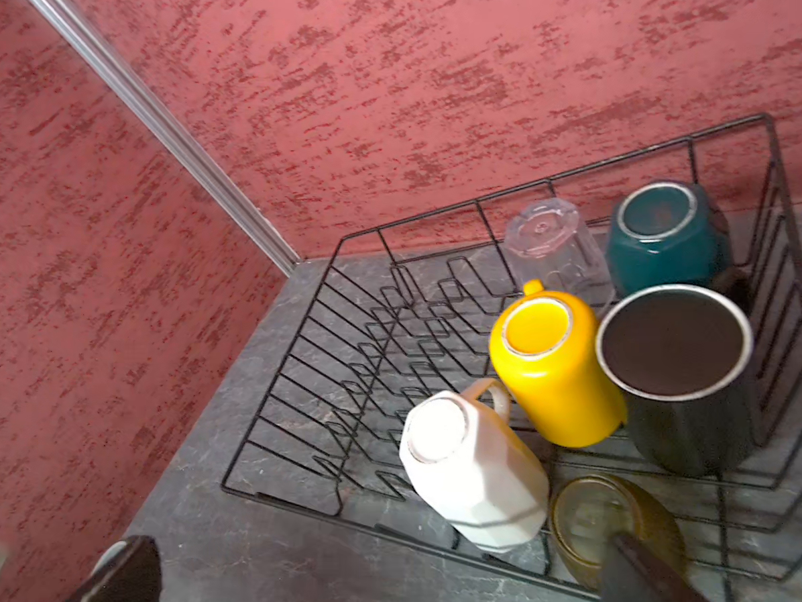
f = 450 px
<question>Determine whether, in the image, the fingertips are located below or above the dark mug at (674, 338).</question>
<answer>below</answer>
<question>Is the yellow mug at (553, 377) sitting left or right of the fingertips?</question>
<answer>right</answer>
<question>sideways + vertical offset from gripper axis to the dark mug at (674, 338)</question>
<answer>right 18.3 cm / down 5.2 cm</answer>
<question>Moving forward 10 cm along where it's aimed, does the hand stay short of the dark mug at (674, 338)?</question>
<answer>yes</answer>
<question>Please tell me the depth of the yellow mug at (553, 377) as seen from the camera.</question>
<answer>31.0 cm</answer>
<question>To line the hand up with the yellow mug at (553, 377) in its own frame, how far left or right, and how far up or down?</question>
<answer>right 12.6 cm / down 9.4 cm</answer>
